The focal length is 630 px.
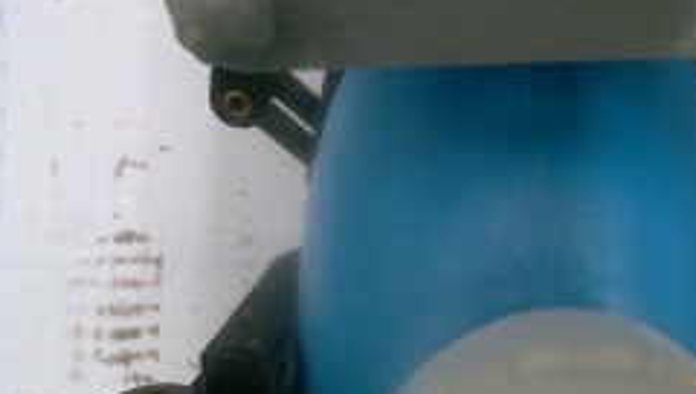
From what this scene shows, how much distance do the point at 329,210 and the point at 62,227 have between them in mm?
271

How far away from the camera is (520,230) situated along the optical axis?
66mm

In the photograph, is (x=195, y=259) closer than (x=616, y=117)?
No

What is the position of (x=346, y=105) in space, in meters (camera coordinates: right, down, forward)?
(0.000, -0.012, 0.088)

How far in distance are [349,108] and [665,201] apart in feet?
0.138

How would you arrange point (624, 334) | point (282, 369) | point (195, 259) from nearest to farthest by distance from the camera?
point (624, 334), point (282, 369), point (195, 259)

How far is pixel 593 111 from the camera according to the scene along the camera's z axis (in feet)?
0.231

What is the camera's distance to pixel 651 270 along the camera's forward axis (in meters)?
0.065

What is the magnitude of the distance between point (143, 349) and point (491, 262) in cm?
27.5

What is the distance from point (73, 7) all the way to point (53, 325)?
14.9 cm

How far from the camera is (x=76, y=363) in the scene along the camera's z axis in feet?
1.027

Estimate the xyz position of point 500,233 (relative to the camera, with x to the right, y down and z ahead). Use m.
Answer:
(0.017, 0.004, 0.067)

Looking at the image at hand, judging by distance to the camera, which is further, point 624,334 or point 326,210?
point 326,210

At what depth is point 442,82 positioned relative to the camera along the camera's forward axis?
76 millimetres

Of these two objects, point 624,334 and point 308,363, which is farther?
point 308,363

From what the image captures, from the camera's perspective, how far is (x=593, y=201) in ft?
0.217

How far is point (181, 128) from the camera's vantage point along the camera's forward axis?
0.314 metres

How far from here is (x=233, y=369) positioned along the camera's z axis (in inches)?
2.90

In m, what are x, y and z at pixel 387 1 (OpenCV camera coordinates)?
(0.003, -0.016, 0.052)

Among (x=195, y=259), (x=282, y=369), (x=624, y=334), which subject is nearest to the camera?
(x=624, y=334)

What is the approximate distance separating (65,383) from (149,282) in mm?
62

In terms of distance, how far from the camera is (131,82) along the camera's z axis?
319 mm

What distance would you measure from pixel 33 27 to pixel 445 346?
1.039ft
